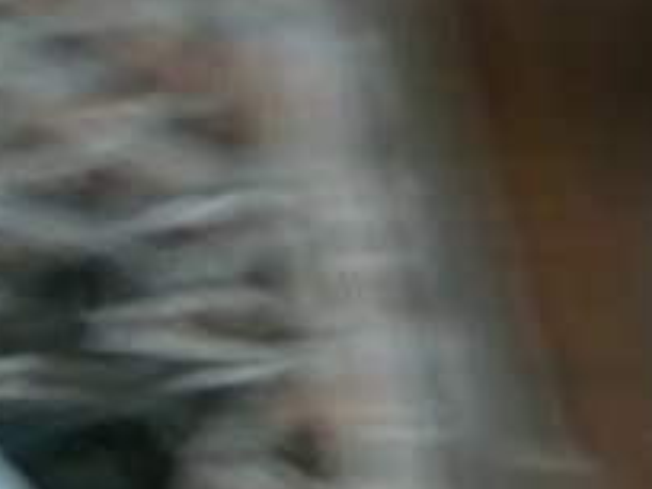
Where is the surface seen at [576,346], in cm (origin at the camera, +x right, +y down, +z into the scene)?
(6.8, 2.8, 27.8)

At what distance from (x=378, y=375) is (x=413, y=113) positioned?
77mm

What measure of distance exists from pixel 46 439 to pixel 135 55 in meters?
0.129

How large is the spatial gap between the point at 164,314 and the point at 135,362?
0.059 feet

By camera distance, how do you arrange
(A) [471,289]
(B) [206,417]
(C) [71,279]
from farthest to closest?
1. (C) [71,279]
2. (B) [206,417]
3. (A) [471,289]

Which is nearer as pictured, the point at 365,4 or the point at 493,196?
the point at 493,196

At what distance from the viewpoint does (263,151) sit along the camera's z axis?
1.044ft

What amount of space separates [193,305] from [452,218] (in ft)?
0.278

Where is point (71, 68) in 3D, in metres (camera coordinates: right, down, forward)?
(-0.087, -0.060, 0.359)

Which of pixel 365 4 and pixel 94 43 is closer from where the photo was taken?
pixel 365 4

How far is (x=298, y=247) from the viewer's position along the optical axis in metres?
0.308

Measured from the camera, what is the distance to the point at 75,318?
34.1 centimetres

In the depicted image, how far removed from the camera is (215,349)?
1.036 ft

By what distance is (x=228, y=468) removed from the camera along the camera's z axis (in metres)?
0.309

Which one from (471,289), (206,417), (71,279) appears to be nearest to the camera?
(471,289)

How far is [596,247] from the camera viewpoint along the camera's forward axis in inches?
11.07

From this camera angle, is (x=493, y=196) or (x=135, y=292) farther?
(x=135, y=292)

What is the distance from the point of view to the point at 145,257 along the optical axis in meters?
0.332

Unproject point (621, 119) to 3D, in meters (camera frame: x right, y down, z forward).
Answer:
(0.081, -0.034, 0.285)

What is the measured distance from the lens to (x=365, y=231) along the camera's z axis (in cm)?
30.0

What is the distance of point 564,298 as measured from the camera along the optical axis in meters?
0.282

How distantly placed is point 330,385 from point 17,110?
0.157 meters
